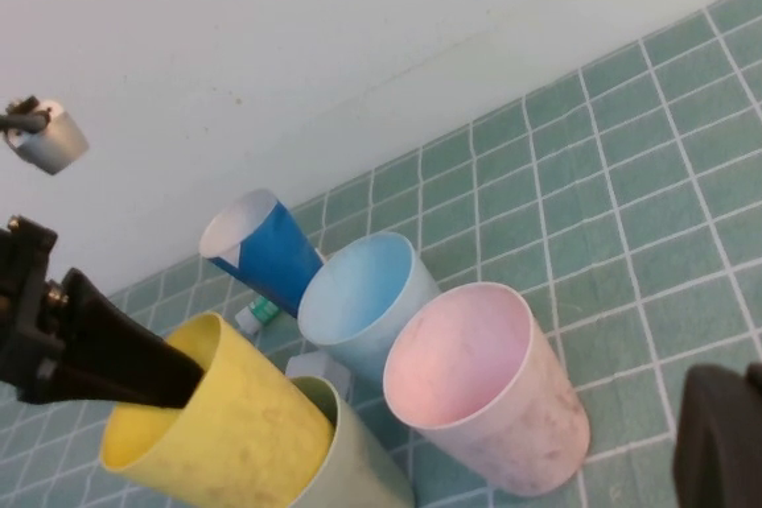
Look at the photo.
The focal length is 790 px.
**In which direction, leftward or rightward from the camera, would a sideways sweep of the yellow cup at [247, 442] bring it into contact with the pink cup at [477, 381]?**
Rightward

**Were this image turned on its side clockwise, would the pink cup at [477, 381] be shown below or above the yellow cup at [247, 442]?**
Below

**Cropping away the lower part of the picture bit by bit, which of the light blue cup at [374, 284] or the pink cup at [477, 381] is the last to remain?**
The light blue cup

